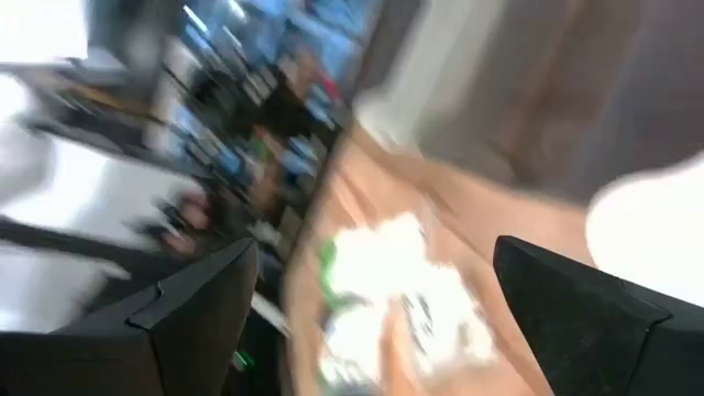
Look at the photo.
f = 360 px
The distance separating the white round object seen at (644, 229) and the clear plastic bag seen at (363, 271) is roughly 283 mm.
